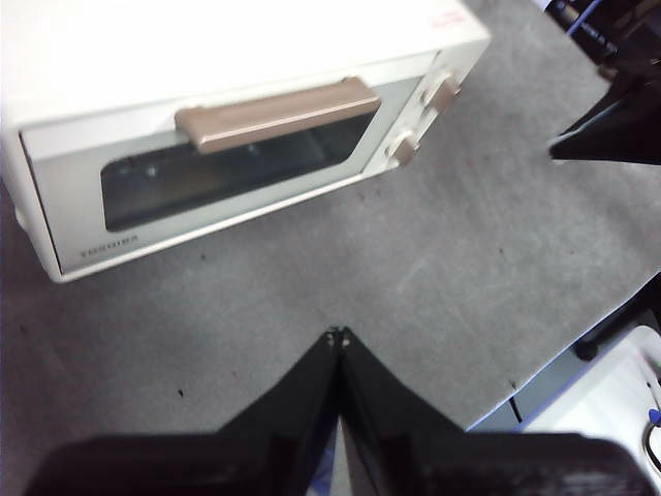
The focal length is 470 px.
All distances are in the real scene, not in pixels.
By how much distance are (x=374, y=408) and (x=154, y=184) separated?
0.26 metres

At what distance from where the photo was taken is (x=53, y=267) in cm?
32.4

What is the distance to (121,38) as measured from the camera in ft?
0.82

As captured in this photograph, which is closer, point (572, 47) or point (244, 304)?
point (244, 304)

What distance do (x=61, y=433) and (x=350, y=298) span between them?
255 millimetres

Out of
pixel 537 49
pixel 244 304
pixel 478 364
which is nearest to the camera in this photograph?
pixel 244 304

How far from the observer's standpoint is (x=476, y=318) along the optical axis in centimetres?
49.7

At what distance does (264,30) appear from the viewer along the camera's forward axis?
291 millimetres

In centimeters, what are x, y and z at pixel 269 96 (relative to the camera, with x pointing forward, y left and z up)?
(28.1, 4.1, 9.1)

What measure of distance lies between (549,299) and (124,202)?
46.6cm

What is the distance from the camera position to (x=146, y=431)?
1.134 ft

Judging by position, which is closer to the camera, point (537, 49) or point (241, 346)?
point (241, 346)

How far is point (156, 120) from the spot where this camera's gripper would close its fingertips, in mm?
188

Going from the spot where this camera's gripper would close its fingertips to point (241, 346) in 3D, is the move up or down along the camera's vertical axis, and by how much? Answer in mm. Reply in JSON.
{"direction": "down", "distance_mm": 54}

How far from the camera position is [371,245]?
496 millimetres

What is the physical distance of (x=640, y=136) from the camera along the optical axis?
30.4cm

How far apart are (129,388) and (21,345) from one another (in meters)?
0.08

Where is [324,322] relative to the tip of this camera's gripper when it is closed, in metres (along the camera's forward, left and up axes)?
(0.311, 0.014, -0.039)

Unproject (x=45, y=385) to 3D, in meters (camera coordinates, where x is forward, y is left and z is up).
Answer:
(0.337, 0.209, -0.098)

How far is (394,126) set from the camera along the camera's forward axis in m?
0.43

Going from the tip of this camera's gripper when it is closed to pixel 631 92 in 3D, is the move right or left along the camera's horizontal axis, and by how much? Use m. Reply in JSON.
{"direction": "right", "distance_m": 0.197}

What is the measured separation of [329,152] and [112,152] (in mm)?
193

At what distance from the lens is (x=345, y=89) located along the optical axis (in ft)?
1.00

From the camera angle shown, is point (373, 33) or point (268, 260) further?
point (268, 260)

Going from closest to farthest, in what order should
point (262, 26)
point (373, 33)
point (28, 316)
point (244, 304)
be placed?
point (262, 26) < point (373, 33) < point (28, 316) < point (244, 304)

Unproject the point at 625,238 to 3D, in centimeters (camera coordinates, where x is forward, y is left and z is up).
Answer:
(65.8, -40.0, 1.5)

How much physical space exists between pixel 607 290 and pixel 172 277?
20.32 inches
